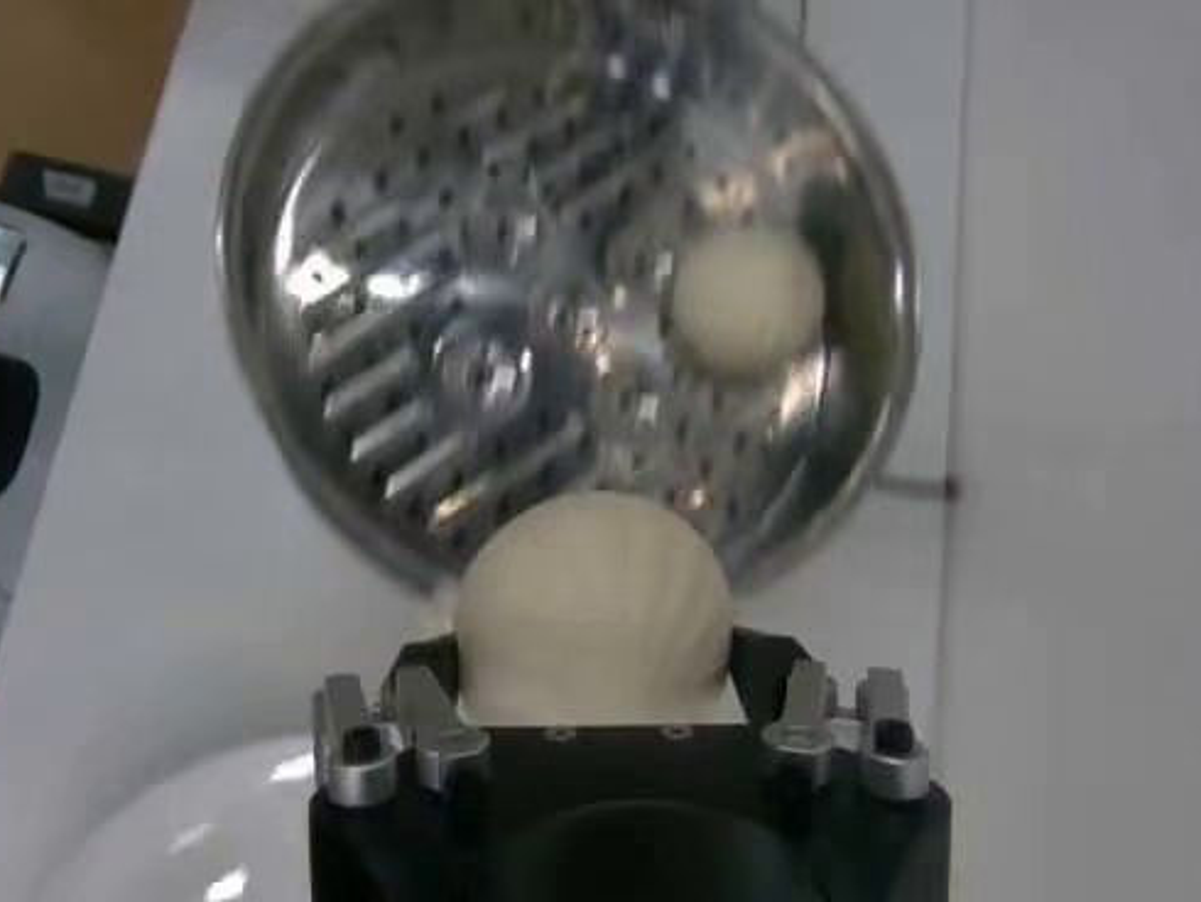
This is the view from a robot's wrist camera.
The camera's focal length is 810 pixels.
- depth to the smooth round cream-white bun near <748, 280> (centimeters): 36.6
- the smooth round cream-white bun near <748, 280> grasp width (centimeters): 6.8
